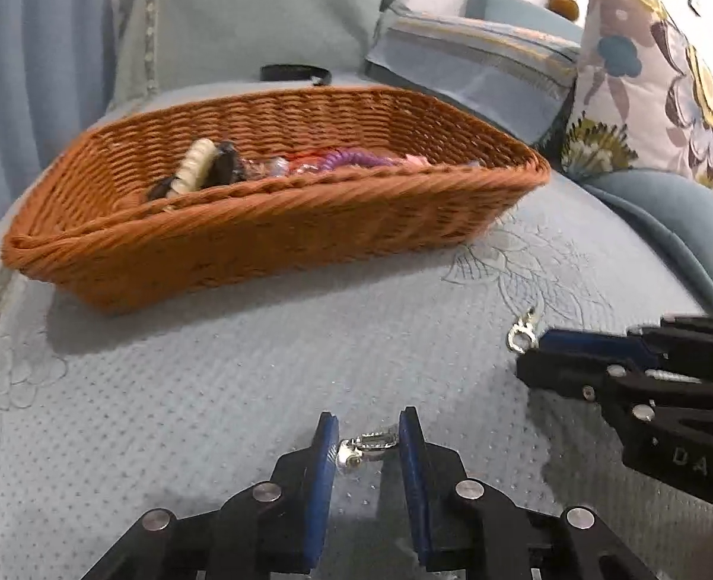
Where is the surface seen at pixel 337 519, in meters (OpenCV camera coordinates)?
(-0.007, 0.072, 0.099)

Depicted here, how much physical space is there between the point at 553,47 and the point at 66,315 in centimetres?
71.4

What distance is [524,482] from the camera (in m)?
0.110

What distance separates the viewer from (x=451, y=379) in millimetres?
145

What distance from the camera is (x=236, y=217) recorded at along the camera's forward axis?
0.398ft

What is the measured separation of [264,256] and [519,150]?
0.545 feet

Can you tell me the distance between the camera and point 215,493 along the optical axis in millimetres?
101

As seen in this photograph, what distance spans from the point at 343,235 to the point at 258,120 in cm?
16.2

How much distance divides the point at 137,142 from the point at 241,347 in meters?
0.203

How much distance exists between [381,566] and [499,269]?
17.2cm

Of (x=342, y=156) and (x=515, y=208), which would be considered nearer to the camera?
(x=342, y=156)

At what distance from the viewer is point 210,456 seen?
111mm

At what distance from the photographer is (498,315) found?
0.578 feet

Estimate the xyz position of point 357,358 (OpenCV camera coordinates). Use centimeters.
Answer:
(0.1, 2.8, 14.9)

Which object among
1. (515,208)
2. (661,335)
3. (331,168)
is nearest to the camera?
(661,335)

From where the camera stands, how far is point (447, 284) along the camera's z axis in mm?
190

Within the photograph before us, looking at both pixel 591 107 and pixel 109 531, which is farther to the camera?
pixel 591 107

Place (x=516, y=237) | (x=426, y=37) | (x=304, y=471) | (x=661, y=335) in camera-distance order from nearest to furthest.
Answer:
(x=304, y=471) < (x=661, y=335) < (x=516, y=237) < (x=426, y=37)

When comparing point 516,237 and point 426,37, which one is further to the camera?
point 426,37

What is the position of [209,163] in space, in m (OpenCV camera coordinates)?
(-0.069, -0.061, 0.155)

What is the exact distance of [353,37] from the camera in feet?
2.966

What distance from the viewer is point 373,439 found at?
0.122m

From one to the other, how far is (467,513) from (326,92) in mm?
306
